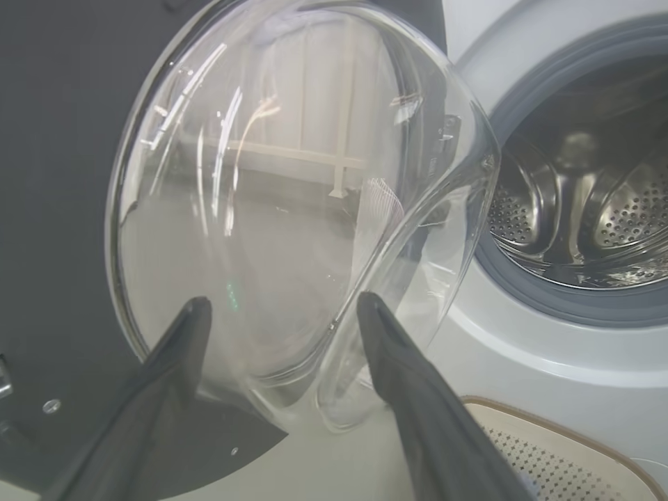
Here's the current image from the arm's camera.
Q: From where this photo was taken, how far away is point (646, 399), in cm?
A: About 45 centimeters
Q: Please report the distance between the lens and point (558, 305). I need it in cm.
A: About 47 centimeters
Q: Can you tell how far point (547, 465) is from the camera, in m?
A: About 0.52 meters
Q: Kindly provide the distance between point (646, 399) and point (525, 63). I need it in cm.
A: About 44 centimeters
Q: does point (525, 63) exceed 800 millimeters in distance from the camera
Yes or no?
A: No
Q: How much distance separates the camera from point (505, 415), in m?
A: About 0.53 meters
